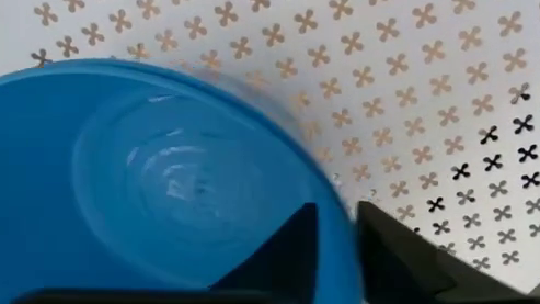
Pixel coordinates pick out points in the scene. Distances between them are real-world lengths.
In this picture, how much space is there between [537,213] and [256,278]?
136 millimetres

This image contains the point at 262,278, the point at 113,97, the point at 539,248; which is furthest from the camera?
the point at 539,248

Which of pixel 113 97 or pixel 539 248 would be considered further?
pixel 539 248

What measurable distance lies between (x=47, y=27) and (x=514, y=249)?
209 millimetres

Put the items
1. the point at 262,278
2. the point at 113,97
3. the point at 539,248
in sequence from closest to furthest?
the point at 262,278 < the point at 113,97 < the point at 539,248

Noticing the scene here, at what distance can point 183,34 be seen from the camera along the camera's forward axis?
0.438 ft

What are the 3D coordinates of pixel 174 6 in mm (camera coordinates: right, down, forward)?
(-34, -52, 130)

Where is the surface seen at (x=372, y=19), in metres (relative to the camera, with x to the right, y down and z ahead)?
(0.034, -0.043, 0.114)

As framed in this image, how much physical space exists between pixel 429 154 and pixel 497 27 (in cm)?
4.9

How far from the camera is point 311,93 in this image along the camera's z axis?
132mm

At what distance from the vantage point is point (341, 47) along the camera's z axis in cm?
12.1

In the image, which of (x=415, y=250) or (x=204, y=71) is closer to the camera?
(x=415, y=250)

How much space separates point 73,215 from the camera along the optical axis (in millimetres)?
139

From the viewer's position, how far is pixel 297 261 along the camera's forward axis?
0.070 meters

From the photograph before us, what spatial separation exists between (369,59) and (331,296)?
7.8 centimetres

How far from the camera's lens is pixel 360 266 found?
8.6 centimetres

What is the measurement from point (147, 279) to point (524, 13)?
0.170m

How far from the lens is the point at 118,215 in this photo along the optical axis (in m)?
0.144

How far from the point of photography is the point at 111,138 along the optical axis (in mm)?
131

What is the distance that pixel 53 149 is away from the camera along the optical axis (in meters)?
0.125

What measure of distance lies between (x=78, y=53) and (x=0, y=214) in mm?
63

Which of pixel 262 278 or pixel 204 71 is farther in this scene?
pixel 204 71

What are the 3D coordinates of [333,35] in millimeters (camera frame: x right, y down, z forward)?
(22, -39, 119)
